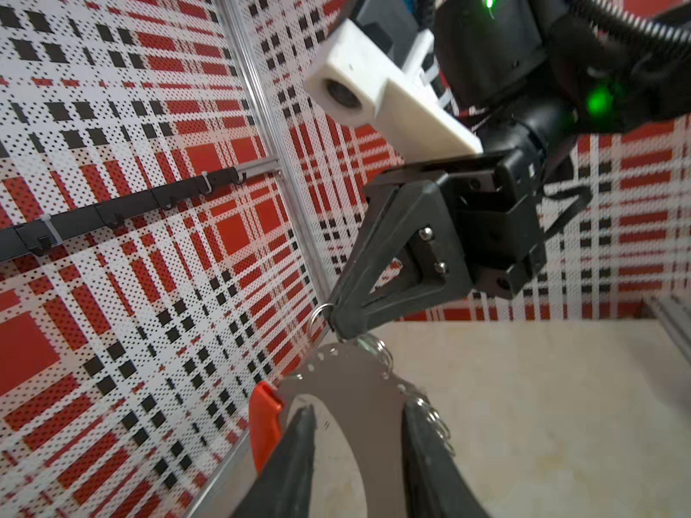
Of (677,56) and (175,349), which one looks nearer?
(677,56)

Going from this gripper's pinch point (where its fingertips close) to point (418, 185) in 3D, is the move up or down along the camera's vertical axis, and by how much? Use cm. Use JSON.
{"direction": "up", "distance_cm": 8.5}

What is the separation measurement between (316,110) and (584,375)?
71.7cm

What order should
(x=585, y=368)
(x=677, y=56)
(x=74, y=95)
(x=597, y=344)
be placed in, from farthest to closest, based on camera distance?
1. (x=597, y=344)
2. (x=585, y=368)
3. (x=74, y=95)
4. (x=677, y=56)

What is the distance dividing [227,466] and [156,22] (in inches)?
29.97

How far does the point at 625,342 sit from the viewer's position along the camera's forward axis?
49.2 centimetres

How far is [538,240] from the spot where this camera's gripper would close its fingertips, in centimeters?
11.8

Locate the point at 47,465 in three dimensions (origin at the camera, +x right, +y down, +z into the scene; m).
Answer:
(-0.378, 0.244, 0.389)

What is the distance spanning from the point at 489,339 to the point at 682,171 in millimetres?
421

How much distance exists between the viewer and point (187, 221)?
55.7 centimetres

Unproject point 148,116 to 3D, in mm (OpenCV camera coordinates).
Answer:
(-332, -226, 505)

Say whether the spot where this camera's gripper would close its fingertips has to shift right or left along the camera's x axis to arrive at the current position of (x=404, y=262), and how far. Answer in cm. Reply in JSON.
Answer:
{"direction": "right", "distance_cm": 3.3}

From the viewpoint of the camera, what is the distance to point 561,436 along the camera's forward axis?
1.314ft

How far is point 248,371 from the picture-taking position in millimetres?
672

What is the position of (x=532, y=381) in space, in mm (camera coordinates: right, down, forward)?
(320, 195, 486)

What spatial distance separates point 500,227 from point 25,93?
22.03 inches

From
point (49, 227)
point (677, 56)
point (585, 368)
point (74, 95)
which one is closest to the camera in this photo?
point (677, 56)

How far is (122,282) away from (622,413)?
75.8 centimetres

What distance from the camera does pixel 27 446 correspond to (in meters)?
0.376

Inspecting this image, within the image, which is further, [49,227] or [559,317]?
[559,317]

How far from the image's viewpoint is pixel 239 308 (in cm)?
65.8

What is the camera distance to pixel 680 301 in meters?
0.524

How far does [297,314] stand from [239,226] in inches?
11.08

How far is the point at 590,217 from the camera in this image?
54.7 cm

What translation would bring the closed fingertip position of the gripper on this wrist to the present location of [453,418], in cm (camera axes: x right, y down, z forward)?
(17.6, 19.5, 38.2)

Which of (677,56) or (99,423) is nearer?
(677,56)

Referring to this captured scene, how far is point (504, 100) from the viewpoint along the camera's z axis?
182 millimetres
